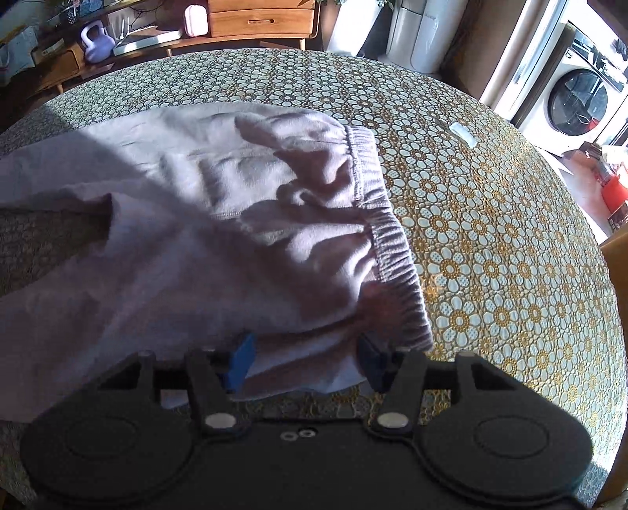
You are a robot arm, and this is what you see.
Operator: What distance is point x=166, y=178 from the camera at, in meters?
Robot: Approx. 0.203 m
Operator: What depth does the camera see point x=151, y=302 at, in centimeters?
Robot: Approx. 15.6 cm
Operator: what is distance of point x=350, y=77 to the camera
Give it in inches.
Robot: Approx. 13.8 in
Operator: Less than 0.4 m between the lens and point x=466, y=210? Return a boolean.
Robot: True
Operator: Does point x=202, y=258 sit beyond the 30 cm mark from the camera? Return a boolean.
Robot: False
